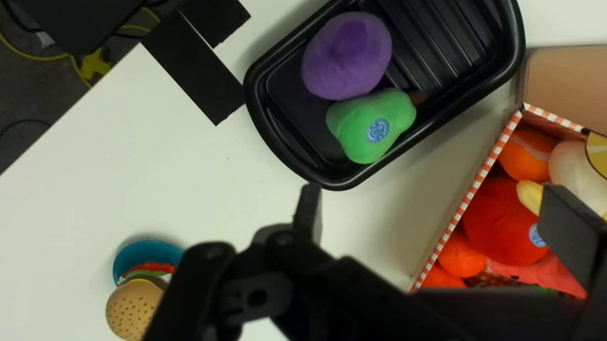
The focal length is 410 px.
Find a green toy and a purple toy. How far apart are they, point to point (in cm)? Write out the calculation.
Green toy: pixel (367, 119), depth: about 35.1 cm
Purple toy: pixel (347, 53), depth: about 32.5 cm
Difference across the image: about 5.4 cm
Depth difference = 35.1 - 32.5 = 2.6 cm
Straight-line distance = sqrt(difference across the image^2 + depth difference^2) = sqrt(5.4^2 + 2.6^2) = 6.0 cm
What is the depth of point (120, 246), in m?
0.462
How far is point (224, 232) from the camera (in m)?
0.455
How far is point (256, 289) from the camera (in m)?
0.113
